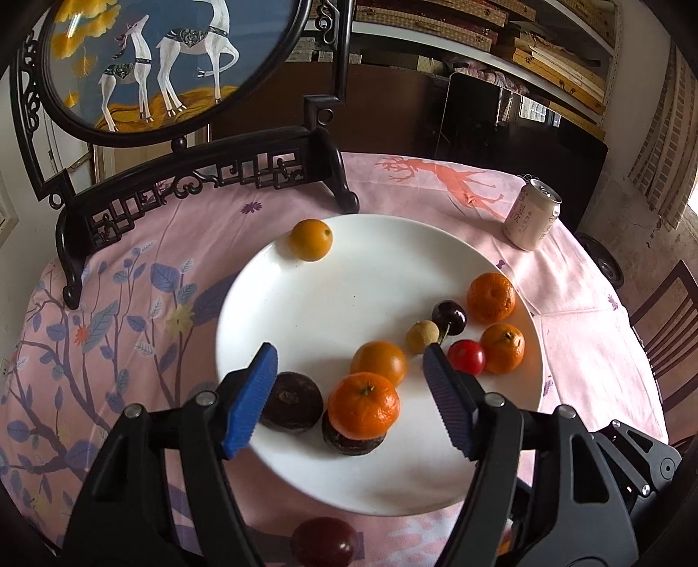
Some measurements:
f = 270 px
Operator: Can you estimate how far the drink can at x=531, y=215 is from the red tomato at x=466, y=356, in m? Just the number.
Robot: 0.238
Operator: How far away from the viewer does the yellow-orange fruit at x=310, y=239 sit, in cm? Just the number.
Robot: 21.7
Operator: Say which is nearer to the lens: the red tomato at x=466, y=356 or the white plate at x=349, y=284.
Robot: red tomato
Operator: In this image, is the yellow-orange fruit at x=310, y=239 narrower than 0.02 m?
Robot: no
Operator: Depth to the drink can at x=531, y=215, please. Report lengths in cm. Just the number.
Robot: 28.6
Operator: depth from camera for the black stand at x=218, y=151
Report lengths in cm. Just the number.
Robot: 25.4
